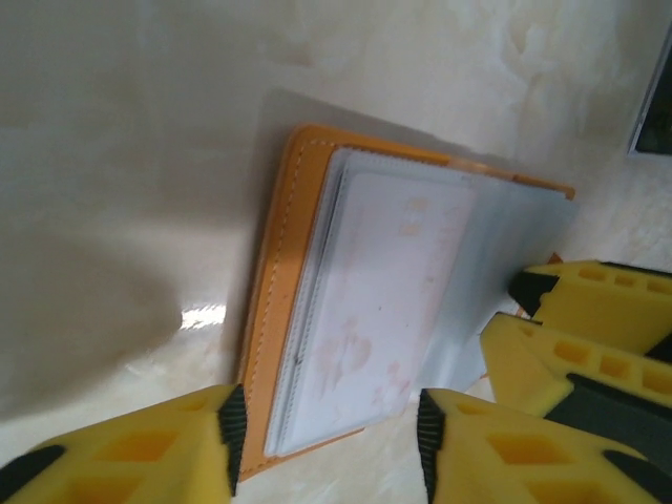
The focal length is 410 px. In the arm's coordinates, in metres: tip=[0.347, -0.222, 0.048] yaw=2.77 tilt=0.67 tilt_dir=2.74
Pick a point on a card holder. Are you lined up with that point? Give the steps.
Card holder: at (275, 305)
Going straight down, the gripper lands at: (275, 349)
Error right in the picture ≈ 0.001 m
Error up in the picture ≈ 0.013 m
Picture right, in the arm's axes = (cos(yaw), sin(yaw)) = (cos(2.77), sin(2.77)) = (-0.932, 0.363)
Picture up, in the arm's axes = (-sin(yaw), cos(yaw)) = (-0.363, -0.932)
Move = error right · picture right + error up · picture up = 0.001 · (-0.932, 0.363) + 0.013 · (-0.363, -0.932) = (-0.006, -0.012) m
Goal = tip + move = (0.347, -0.222) + (-0.006, -0.012) = (0.341, -0.234) m
Length of the move = √((-0.006)² + (-0.012)²) = 0.013 m
Lined up (within 0.02 m)? 0.013 < 0.02, so yes
